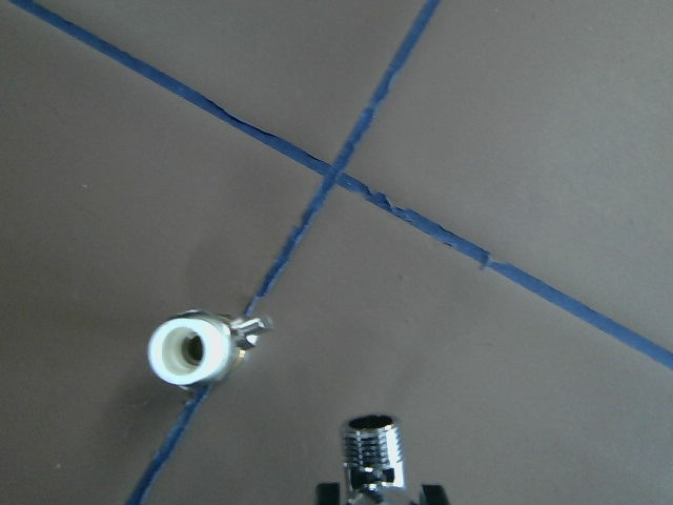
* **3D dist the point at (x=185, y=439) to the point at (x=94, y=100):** 261 millimeters.
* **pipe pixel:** (x=372, y=450)
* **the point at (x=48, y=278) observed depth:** 350 millimeters.
